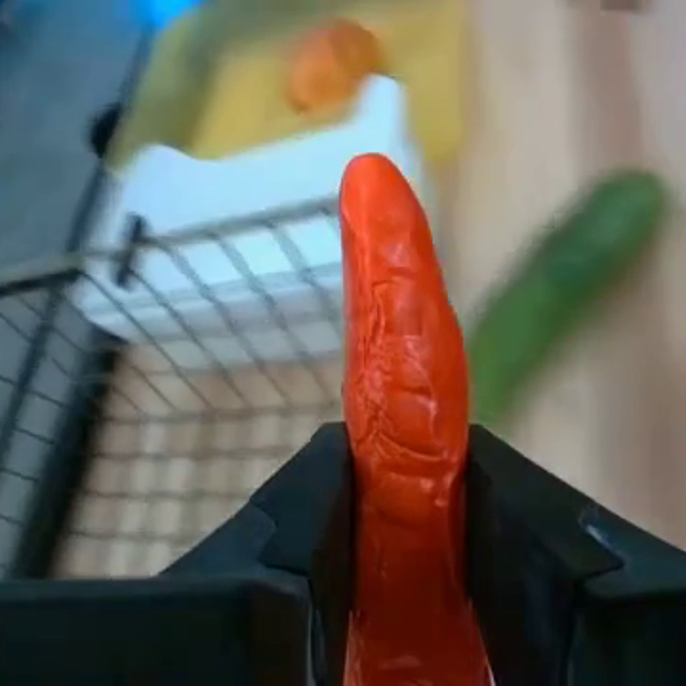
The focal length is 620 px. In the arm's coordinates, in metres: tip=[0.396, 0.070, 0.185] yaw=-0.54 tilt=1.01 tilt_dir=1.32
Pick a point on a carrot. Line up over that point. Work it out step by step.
Carrot: pixel (414, 637)
Where the gripper would land: (403, 456)
Error right in the image ≈ 0.002 m
Error up in the image ≈ -0.030 m
Image right, in the arm's axes = (cos(yaw), sin(yaw)) = (cos(-0.54), sin(-0.54)) = (0.858, -0.514)
Image up, in the arm's axes = (-sin(yaw), cos(yaw)) = (0.514, 0.858)
Move = error right × image right + error up × image up = 0.002 × (0.858, -0.514) + (-0.030) × (0.514, 0.858) = (-0.014, -0.027) m
New position = tip + move = (0.396, 0.070) + (-0.014, -0.027) = (0.382, 0.043) m
Length of the move = √((-0.014)² + (-0.027)²) = 0.030 m
Lined up already (within 0.02 m)? 0.030 ≥ 0.02, so no
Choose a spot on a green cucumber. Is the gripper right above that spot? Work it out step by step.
Green cucumber: pixel (584, 250)
Where the gripper would land: (403, 456)
Error right in the image ≈ 0.046 m
Error up in the image ≈ 0.157 m
Image right, in the arm's axes = (cos(yaw), sin(yaw)) = (cos(-0.54), sin(-0.54)) = (0.858, -0.514)
Image up, in the arm's axes = (-sin(yaw), cos(yaw)) = (0.514, 0.858)
Move = error right × image right + error up × image up = 0.046 × (0.858, -0.514) + 0.157 × (0.514, 0.858) = (0.120, 0.111) m
New position = tip + move = (0.396, 0.070) + (0.120, 0.111) = (0.516, 0.181) m
Length of the move = √(0.120² + 0.111²) = 0.163 m
Lined up (within 0.02 m)? 0.163 ≥ 0.02, so no
